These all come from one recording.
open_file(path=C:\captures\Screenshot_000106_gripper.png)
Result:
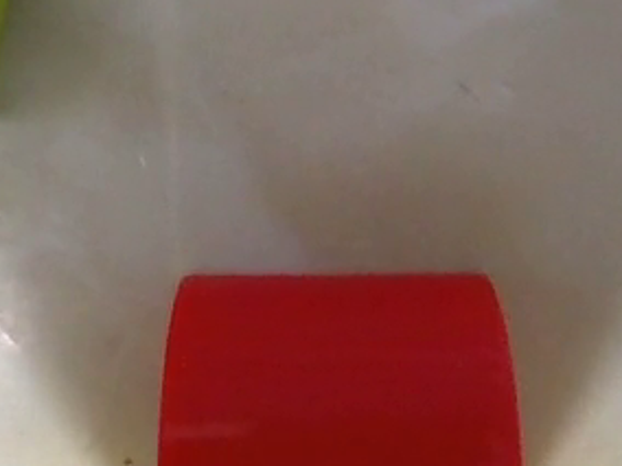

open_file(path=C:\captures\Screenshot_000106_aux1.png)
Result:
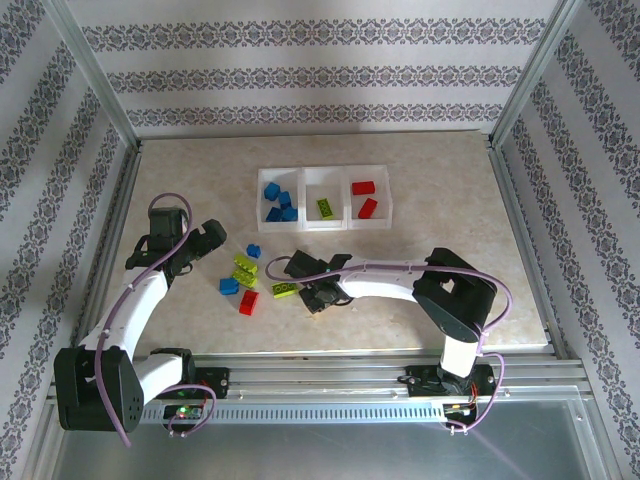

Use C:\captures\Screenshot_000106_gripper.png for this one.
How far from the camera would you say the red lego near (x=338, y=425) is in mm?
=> 71 millimetres
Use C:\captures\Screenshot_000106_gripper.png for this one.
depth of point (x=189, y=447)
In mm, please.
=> 70 millimetres
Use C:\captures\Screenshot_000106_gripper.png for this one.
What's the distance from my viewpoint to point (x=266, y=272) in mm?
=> 89 millimetres
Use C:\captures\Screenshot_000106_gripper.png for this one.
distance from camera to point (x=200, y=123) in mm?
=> 86 millimetres
